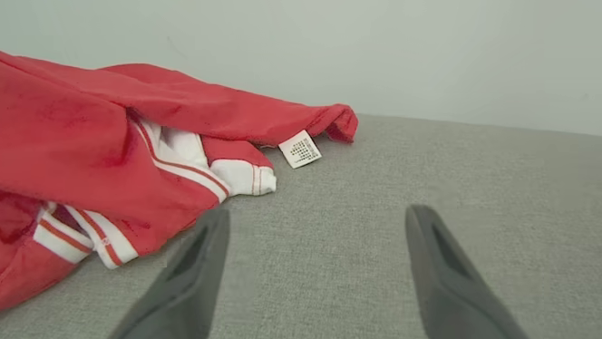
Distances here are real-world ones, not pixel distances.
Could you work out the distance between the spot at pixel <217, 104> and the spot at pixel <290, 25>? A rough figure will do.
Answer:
Somewhere around 29 cm.
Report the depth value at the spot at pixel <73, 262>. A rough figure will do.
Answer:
25 cm, roughly.
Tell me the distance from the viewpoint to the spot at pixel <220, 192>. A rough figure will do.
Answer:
Close to 30 cm.
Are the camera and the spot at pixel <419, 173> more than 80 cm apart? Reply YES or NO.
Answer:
NO
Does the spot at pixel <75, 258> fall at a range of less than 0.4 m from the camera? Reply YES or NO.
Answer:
YES
